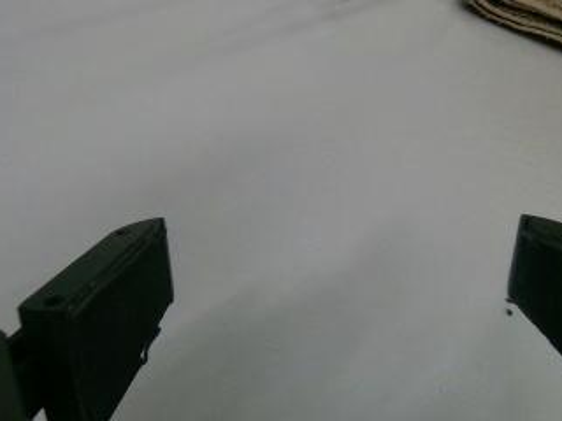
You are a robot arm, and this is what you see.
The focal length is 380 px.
Query: Of the surface at (425,299) and the surface at (469,193), which sits deeper in the scene?
Result: the surface at (469,193)
Query: Can you tell how far the surface at (14,93) is from the camera? Round it.
Result: approx. 0.18 meters
Query: What depth would a depth sensor at the camera report for the surface at (174,279)? Round it.
Result: approx. 0.13 meters
Query: how far the surface at (309,320) from the surface at (14,93)
Round it.
Result: approx. 0.17 meters
Query: How far back from the lens is the surface at (533,28)? Round it.
Result: approx. 0.23 meters
Query: Distance from camera to the surface at (165,34): does it exceed 0.1 meters? True or false?
Result: true
Query: How far does the camera sit from the surface at (309,320)? Round it.
Result: approx. 0.13 meters
Query: Say how far the surface at (425,299) is from the surface at (174,279). Round it.
Result: approx. 0.09 meters
